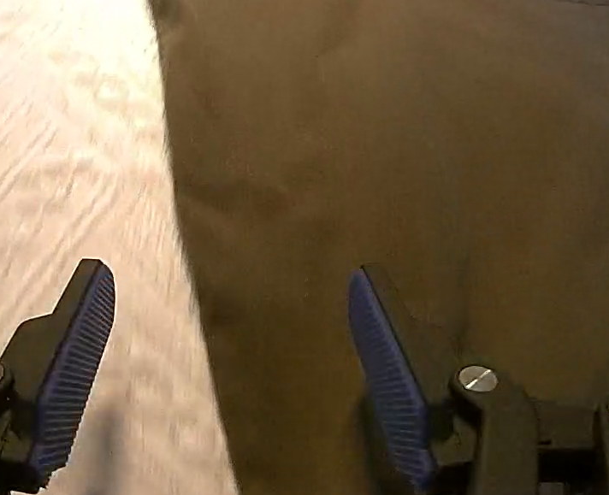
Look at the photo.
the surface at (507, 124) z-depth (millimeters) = 208
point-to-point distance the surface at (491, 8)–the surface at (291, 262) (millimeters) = 190
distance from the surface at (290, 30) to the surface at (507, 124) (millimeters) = 100
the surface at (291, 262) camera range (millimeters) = 159
